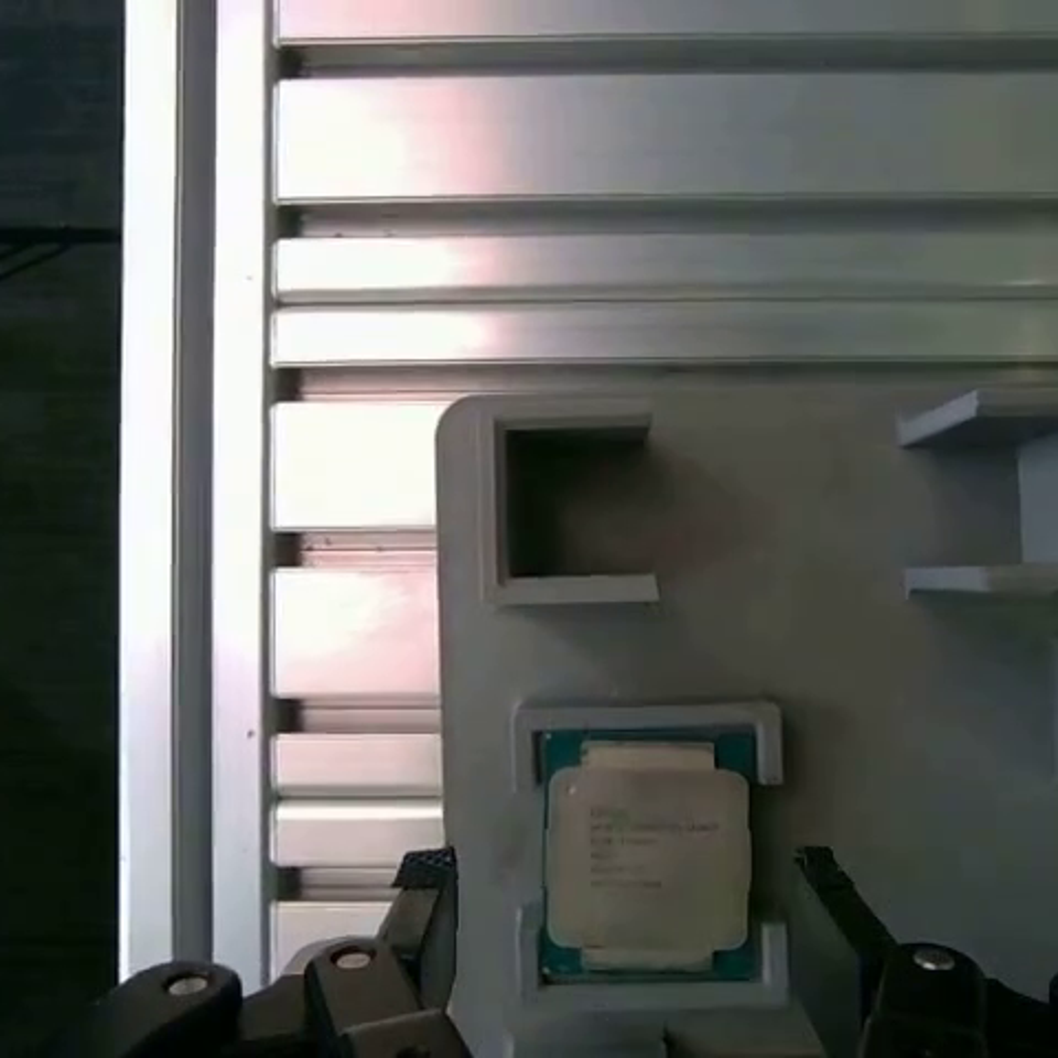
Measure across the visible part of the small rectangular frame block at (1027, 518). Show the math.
True size: about 3.8 cm
Edge pixels: (1021, 386), (1031, 591)
Size in the image = sqrt((1031 - 1021)^2 + (591 - 386)^2) = 205 px
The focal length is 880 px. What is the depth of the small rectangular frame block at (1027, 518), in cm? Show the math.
Distance from the camera = focal length * true size / size in the image = 880 * 3.8 / 205 = 16.3 cm
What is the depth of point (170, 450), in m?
0.21
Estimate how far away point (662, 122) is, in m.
0.21
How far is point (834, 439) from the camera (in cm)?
20.3
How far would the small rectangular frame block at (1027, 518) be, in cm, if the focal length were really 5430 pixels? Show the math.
Distance from the camera = focal length * true size / size in the image = 5430 * 3.8 / 205 = 100.7 cm
